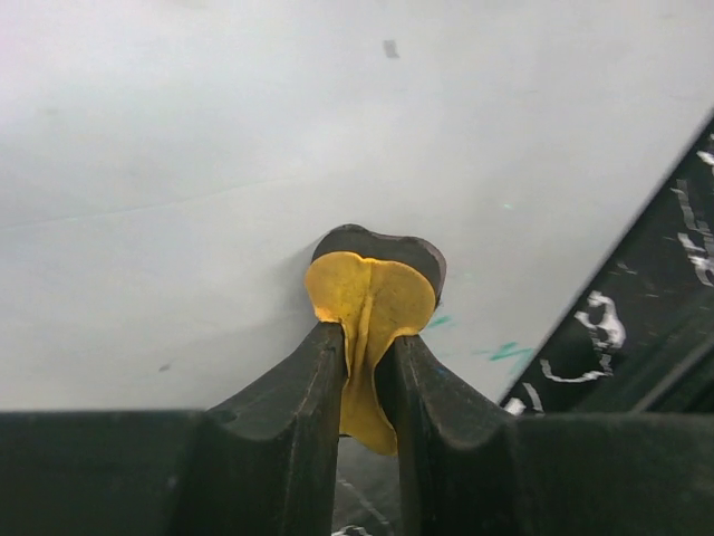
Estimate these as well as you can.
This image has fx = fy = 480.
How far does the point at (549, 356) lie from the point of view of this shot? Answer in a sentence. From where the picture was taken, the point at (549, 356) is about 24 centimetres away.
For the point at (296, 365) and the point at (624, 490), whose distance to the camera is larger? Answer in a sentence. Between the point at (296, 365) and the point at (624, 490), the one lying at greater depth is the point at (296, 365).
how far is it the point at (627, 394) to the point at (296, 365)
Answer in a sentence. The actual distance between the point at (627, 394) and the point at (296, 365) is close to 23 centimetres.
Okay, the point at (426, 399) versus the point at (364, 274): which one's closer to the camera? Answer in a sentence. Between the point at (364, 274) and the point at (426, 399), the nearer to the camera turns out to be the point at (426, 399).
Could you work out the distance between the point at (549, 356) and the point at (218, 448)? Answer in a sentence. The real-world distance between the point at (549, 356) and the point at (218, 448) is approximately 24 centimetres.
Depth reading at the point at (218, 448)? Answer in a sentence. The distance from the camera to the point at (218, 448) comes out to 4 centimetres.
How far does the point at (627, 394) lie from the point of view of this shot? Answer in a sentence. Relative to the camera, the point at (627, 394) sits at a depth of 26 centimetres.
how far away is the point at (624, 490) from the point at (426, 399)
Answer in a sentence. The actual distance between the point at (426, 399) and the point at (624, 490) is close to 6 centimetres.
